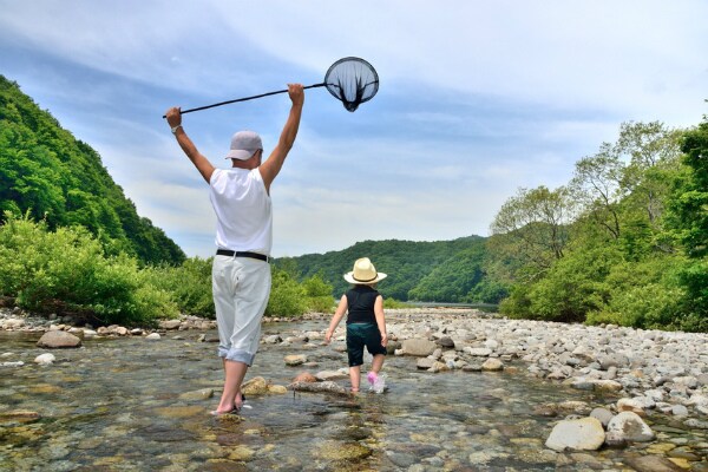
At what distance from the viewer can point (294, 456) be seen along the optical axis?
4.15 meters

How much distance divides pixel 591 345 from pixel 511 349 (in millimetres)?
1929

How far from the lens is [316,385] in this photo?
23.6ft

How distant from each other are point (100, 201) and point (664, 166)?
191ft

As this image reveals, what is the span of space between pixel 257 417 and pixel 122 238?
209 feet

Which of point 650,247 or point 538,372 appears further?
point 650,247

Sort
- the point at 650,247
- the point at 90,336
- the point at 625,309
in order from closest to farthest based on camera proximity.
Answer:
the point at 90,336, the point at 625,309, the point at 650,247

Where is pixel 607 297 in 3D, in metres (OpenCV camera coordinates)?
(12.96, 3.17, 27.23)

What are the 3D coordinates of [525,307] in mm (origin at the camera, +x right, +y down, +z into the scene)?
(10915, 4538, 33812)

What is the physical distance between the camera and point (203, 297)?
82.3 ft

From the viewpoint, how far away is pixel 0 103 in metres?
57.1

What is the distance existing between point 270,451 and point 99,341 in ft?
34.4

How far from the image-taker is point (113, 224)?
6366cm

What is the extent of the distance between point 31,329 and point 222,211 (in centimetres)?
1296

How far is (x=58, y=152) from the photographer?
6247cm

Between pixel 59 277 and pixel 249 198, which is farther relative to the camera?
pixel 59 277

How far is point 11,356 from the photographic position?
30.6 ft

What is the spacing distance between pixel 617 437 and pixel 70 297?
55.4ft

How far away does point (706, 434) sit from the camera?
5133mm

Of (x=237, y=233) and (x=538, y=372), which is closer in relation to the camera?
(x=237, y=233)

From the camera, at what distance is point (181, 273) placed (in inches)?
1045

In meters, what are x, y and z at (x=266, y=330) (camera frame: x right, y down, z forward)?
(-3.37, 3.64, 20.36)

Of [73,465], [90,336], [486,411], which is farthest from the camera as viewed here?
[90,336]
